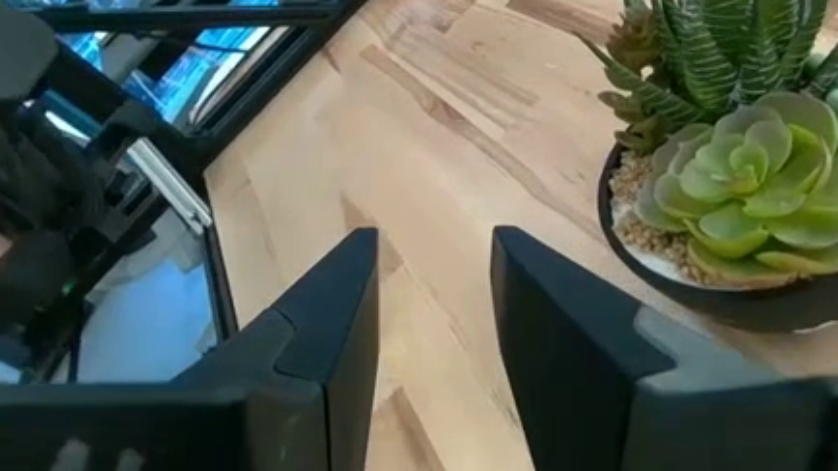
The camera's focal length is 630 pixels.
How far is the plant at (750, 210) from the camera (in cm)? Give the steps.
Physical size ≈ 6.1 cm
Opposite edges: (704, 270), (829, 108)
Size in the image = sqrt((829 - 704)^2 + (270 - 108)^2) = 205 px
Distance = focal length * physical size / size in the image = 630 * 6.1 / 205 = 18.7 cm
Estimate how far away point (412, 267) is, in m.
0.383
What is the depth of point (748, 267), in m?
0.183
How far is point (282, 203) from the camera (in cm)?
53.9
